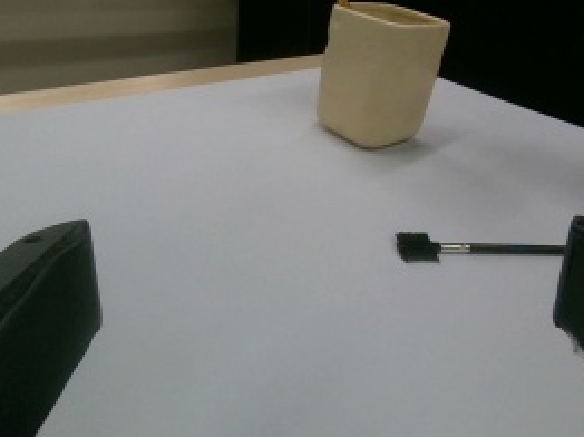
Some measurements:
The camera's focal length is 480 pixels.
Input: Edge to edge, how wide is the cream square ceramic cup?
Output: approximately 98 mm
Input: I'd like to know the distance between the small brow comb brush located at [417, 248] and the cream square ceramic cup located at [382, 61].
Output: approximately 163 mm
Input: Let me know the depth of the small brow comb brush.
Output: approximately 306 mm
